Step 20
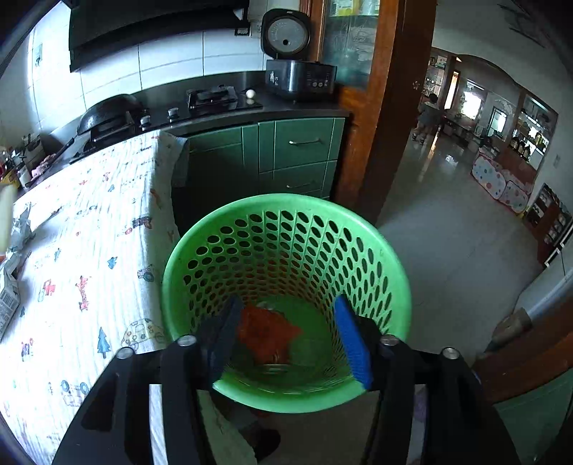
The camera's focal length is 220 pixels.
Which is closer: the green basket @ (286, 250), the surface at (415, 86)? the green basket @ (286, 250)
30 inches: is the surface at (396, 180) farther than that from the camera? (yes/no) yes
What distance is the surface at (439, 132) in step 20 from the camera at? 164.9 inches
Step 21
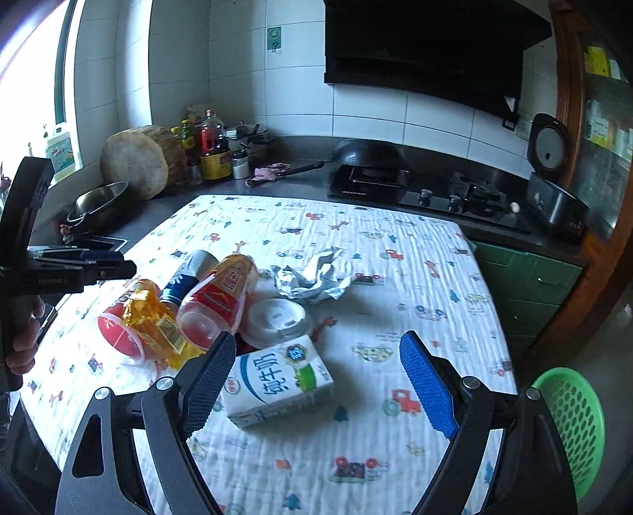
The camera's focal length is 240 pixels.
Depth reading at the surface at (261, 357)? 9.3 inches
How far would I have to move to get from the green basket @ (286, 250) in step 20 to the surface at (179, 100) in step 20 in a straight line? 40.9 inches
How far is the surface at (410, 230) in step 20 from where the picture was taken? 57.7 inches
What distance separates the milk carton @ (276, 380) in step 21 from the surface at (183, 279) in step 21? 7.6 inches
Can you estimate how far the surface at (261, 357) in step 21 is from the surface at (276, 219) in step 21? 15.4 inches
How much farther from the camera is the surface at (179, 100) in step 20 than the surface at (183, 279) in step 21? 21.8 inches
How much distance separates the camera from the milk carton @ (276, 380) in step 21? 8.6 inches
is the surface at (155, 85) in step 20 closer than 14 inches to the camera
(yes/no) no
